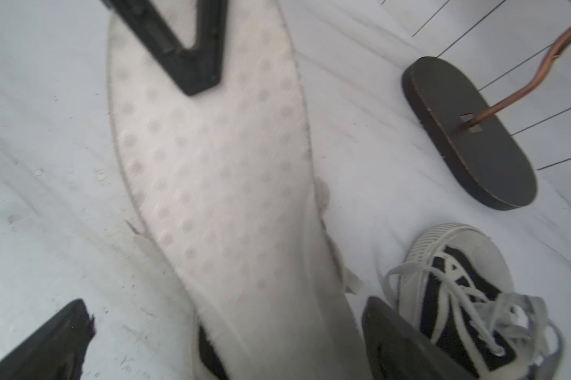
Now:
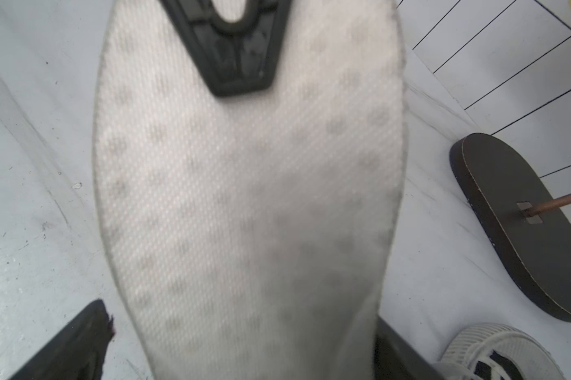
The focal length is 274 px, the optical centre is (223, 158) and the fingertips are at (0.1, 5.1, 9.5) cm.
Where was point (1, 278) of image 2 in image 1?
out of view
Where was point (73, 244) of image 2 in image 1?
[46, 231]
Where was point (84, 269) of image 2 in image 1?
[63, 253]
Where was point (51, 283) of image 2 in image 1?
[32, 272]
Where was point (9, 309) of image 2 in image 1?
out of view
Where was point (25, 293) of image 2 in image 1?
[5, 288]
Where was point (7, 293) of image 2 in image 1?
out of view
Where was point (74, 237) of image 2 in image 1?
[46, 224]
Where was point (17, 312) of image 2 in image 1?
[1, 307]
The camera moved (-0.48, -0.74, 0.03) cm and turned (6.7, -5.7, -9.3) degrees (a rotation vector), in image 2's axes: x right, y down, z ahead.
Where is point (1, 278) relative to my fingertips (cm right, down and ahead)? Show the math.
Match in image 1: out of view, so can't triangulate
Depth ≈ 19.9 cm
Right of the camera ≈ -16.1 cm
Down from the camera ≈ 8.1 cm
From the fingertips = (right, down, depth) − fingertips = (-16.1, 8.1, 19.9) − (0.1, 5.1, 9.5) = (-16.2, 3.0, 10.4) cm
Between the fingers? no
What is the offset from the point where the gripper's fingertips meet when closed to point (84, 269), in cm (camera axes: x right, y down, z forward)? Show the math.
Match in image 1: (63, 253)
Lens distortion: small
Without the rotation = (63, 253) rotated by (-6.7, 5.7, 9.3) degrees = (77, 259)
Shift in y = 259 − 269 = -10 px
Pixels from centre = 259 − 158 = 101 px
Depth = (focal length × move down − pixels from centre × move ahead) ÷ shift = (274 × (-0.74) − 101 × 0.03) ÷ (-10) = (-202.76 − 3.03) ÷ (-10) = -205.79 ÷ (-10) = 20.6 cm
Right of the camera ≈ -10.5 cm
Down from the camera ≈ 7.8 cm
From the fingertips = (right, down, depth) − fingertips = (-10.5, 7.8, 20.6) − (0.1, 5.1, 9.5) = (-10.6, 2.7, 11.1) cm
Between the fingers? no
